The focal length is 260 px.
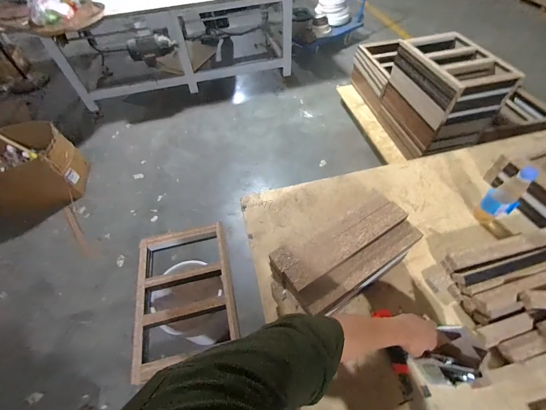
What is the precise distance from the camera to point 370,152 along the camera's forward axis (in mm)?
2016

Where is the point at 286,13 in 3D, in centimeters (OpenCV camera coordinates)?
(12.0, -175.1, 241.4)

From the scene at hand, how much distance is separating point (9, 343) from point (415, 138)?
2560 mm

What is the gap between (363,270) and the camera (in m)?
0.550

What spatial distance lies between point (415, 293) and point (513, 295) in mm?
193

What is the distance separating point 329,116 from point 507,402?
228.4 centimetres

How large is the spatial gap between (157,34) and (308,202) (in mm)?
2245

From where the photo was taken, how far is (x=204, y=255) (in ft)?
5.895

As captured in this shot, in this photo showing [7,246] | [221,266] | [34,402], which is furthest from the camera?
[7,246]

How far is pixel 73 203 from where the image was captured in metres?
1.931

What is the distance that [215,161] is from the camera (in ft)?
7.627

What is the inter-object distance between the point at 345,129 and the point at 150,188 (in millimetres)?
1692

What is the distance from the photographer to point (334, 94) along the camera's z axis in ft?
8.528

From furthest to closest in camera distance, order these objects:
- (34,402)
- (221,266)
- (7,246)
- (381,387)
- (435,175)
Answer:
(7,246) > (34,402) > (221,266) > (435,175) > (381,387)

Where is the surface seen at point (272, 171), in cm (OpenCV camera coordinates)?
(-0.6, -28.6, 227.2)

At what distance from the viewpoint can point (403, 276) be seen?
68.8 cm

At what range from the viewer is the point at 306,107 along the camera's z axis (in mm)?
2603

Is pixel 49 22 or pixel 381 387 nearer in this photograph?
pixel 381 387

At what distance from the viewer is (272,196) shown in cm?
86.4

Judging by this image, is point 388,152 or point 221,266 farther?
point 388,152

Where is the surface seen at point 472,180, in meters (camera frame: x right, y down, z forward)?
(0.666, -0.081, 0.879)

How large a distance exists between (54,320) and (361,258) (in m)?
1.660

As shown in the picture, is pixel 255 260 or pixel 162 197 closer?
pixel 255 260
